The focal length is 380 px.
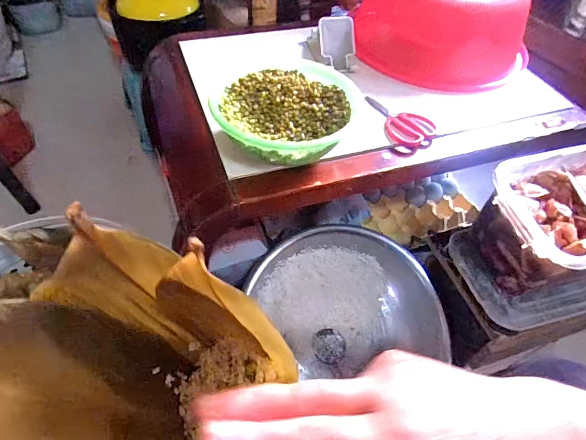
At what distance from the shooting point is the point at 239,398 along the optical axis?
17.3cm

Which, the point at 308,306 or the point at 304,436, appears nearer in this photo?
the point at 304,436

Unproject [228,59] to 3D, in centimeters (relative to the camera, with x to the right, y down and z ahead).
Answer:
(-12.4, -30.9, 73.9)

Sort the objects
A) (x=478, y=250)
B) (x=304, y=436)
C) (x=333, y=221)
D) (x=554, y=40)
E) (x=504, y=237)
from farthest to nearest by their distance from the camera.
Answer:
(x=554, y=40)
(x=333, y=221)
(x=478, y=250)
(x=504, y=237)
(x=304, y=436)

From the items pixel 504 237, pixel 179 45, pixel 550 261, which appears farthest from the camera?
pixel 179 45

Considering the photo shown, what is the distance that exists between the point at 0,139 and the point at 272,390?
1.191 meters

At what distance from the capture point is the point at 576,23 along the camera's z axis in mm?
1212

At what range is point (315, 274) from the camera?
0.800 metres

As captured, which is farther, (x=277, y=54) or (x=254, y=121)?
(x=277, y=54)

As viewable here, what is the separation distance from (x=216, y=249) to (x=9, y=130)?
0.717 m

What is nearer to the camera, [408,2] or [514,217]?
[514,217]

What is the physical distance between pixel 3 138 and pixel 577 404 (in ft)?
4.228

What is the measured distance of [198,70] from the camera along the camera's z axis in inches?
27.51

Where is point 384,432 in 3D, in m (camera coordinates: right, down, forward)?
(0.037, 0.086, 0.155)

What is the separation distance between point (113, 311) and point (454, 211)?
0.886 metres

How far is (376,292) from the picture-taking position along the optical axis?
2.748 feet

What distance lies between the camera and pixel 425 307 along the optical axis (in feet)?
2.471

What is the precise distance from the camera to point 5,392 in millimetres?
133

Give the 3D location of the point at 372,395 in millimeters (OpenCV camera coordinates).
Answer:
(35, 78, 171)

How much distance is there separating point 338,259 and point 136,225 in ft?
2.687

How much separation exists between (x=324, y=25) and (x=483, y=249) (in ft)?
1.610

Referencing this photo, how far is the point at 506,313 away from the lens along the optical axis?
24.49 inches

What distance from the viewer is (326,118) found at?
556mm
